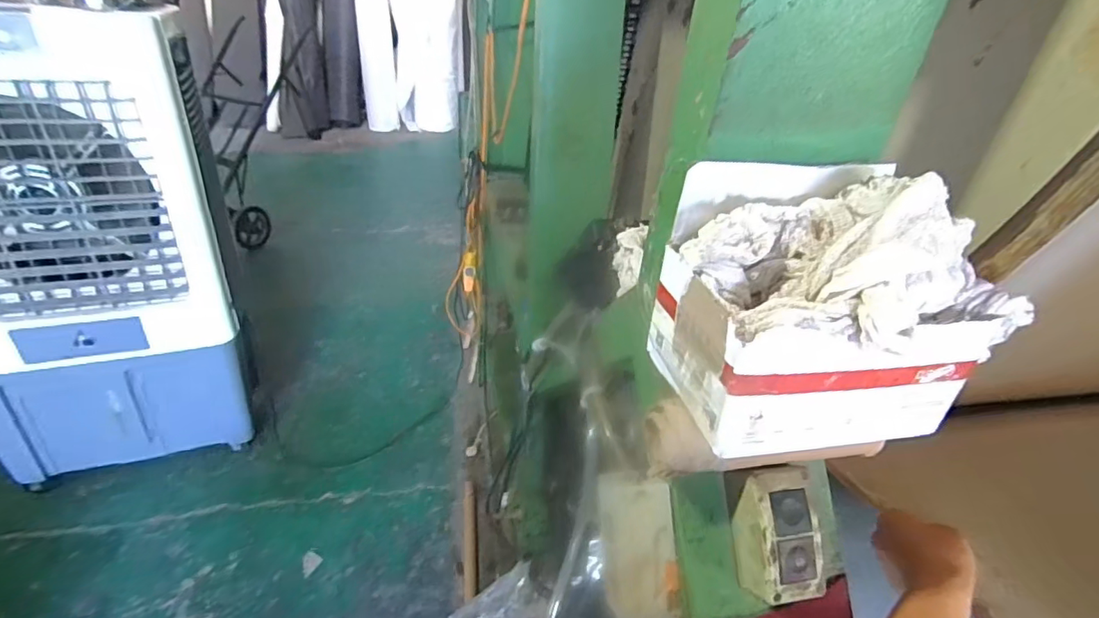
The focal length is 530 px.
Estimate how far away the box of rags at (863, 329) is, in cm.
30.1
